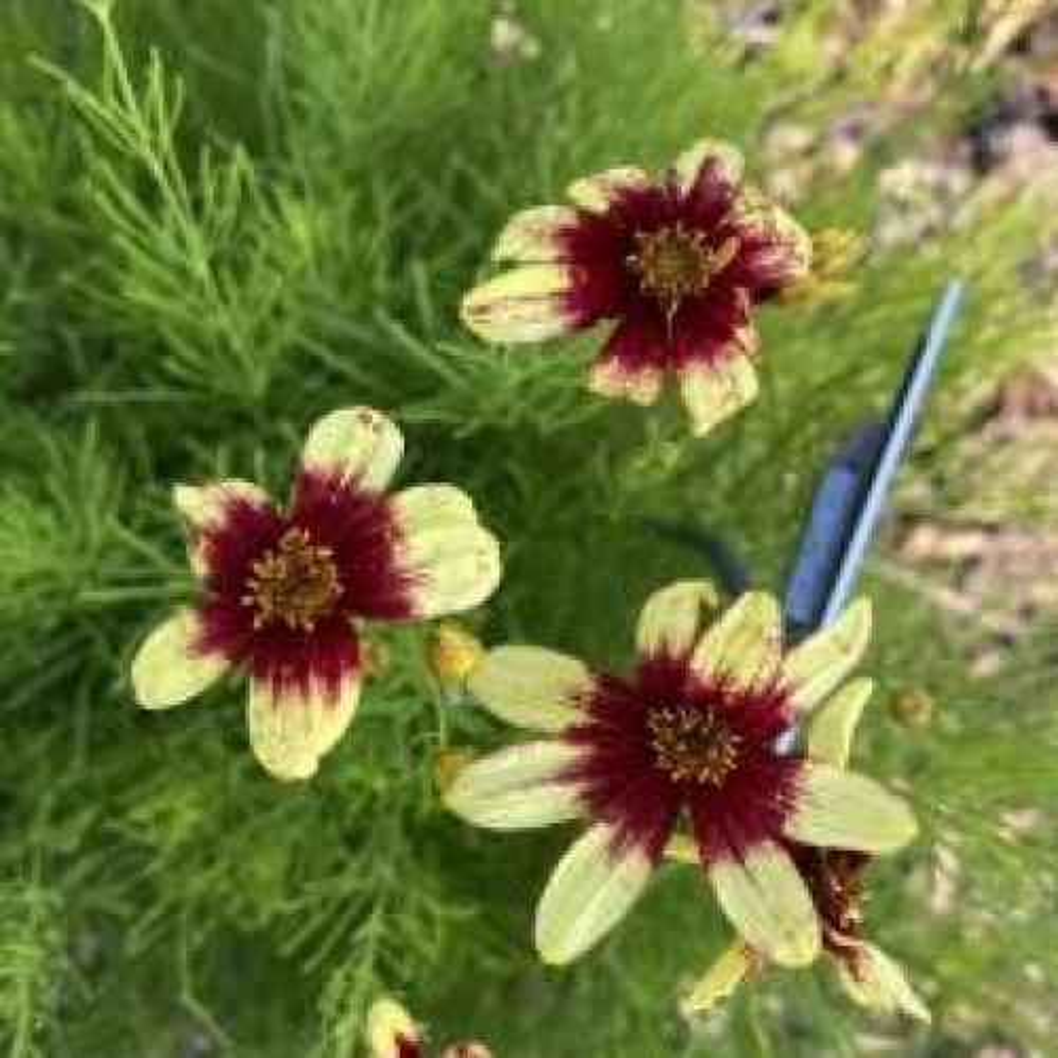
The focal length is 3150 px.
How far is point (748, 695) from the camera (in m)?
0.327
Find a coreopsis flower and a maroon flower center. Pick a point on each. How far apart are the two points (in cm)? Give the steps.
Coreopsis flower: pixel (678, 769), depth ≈ 33.1 cm
Maroon flower center: pixel (678, 263), depth ≈ 33.9 cm
Gap across the image ≈ 5.4 cm
Depth gap = 33.9 - 33.1 = 0.8 cm
Total distance = sqrt(gap across the image^2 + depth gap^2) = sqrt(5.4^2 + 0.8^2) = 5.5 cm
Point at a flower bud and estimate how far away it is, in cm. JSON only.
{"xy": [453, 652], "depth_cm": 32.6}
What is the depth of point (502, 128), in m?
0.445
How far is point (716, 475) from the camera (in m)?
0.439
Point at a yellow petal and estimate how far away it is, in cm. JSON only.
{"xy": [589, 896], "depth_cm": 31.9}
